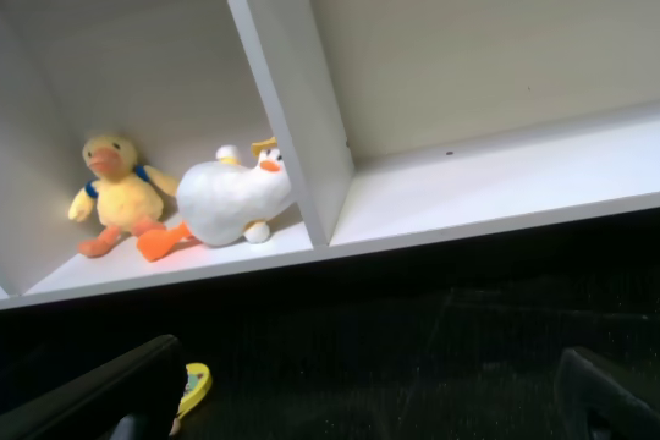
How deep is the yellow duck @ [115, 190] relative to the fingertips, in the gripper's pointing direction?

31.7 cm

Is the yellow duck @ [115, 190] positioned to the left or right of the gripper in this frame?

left

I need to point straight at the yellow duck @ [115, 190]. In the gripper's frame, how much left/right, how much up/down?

left by 28.7 cm, then down by 9.8 cm

